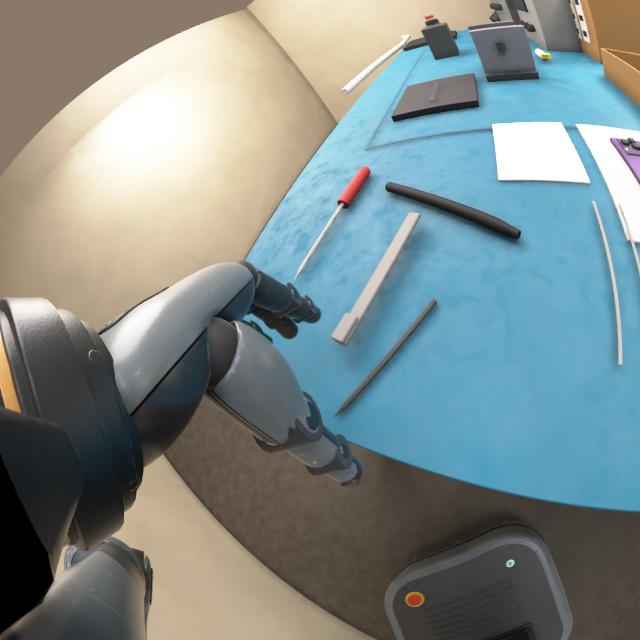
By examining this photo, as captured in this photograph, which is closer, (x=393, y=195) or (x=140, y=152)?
(x=393, y=195)

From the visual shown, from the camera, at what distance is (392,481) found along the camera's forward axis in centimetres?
79.9

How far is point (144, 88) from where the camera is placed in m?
1.174

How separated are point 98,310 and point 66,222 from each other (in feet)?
1.918

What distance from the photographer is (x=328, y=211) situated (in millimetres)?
434

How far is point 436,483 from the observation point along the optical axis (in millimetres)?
720

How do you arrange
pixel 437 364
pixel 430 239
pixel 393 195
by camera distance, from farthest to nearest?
1. pixel 393 195
2. pixel 430 239
3. pixel 437 364

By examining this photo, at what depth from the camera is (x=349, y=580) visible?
0.659 meters

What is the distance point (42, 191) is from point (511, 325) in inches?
80.38

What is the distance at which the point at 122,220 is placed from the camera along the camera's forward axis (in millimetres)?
1345

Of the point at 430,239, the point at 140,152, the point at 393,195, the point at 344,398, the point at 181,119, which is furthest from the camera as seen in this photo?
the point at 181,119

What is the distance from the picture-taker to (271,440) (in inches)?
3.87

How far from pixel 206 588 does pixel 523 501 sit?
3.393 feet

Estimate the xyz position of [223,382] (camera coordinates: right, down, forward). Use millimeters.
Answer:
(-30, 20, 81)

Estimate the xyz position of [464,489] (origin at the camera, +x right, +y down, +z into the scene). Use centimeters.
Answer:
(44.7, 52.4, 66.1)

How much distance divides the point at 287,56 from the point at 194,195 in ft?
6.834

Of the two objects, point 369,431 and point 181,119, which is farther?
point 181,119

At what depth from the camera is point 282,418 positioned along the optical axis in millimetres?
94

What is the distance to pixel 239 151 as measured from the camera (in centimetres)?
190.9

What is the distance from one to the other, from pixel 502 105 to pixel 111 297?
1.958 m

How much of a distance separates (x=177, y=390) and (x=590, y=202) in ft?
1.294

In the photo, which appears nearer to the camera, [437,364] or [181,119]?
[437,364]

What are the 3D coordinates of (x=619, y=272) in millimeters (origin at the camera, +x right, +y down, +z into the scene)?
(281, -44, 145)
